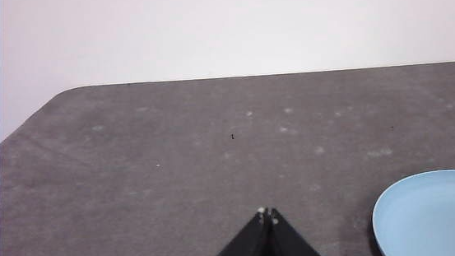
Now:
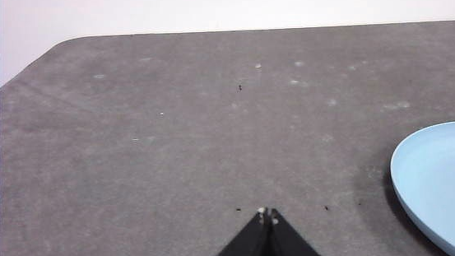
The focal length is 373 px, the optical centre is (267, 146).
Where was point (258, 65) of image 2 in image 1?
[250, 113]
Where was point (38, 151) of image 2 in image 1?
[39, 207]
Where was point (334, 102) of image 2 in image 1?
[321, 150]
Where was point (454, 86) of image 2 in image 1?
[434, 132]
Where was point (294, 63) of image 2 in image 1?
[284, 110]
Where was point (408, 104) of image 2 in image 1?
[390, 151]
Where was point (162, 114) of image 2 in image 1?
[158, 166]
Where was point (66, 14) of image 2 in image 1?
[66, 66]
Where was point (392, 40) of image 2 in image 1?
[375, 85]
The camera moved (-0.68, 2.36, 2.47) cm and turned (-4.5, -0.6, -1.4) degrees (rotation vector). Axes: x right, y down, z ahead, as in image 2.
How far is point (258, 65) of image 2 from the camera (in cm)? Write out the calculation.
In image 1: (250, 113)
Lens distortion: small
Corrected for the turn = (250, 113) rotated by (4.5, 0.6, 1.4) degrees = (255, 83)
Disparity in y = 83 - 65 = 18 px
Pixels from centre = 83 - 146 = -63 px
Depth = (focal length * move down - pixels from centre * move ahead) / disparity = (373 * 2.36 - (-63) * 2.47) / 18 = (880.28 - (-155.61)) / 18 = 1035.89 / 18 = 57.5 cm
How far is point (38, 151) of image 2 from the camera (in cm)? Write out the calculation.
In image 1: (39, 207)
Lens distortion: small
Corrected for the turn = (39, 207) rotated by (4.5, 0.6, 1.4) degrees = (45, 172)
Disparity in y = 172 - 151 = 21 px
Pixels from centre = 172 - 146 = 26 px
Depth = (focal length * move down - pixels from centre * move ahead) / disparity = (373 * 2.36 - 26 * 2.47) / 21 = (880.28 - 64.22) / 21 = 816.06 / 21 = 38.9 cm
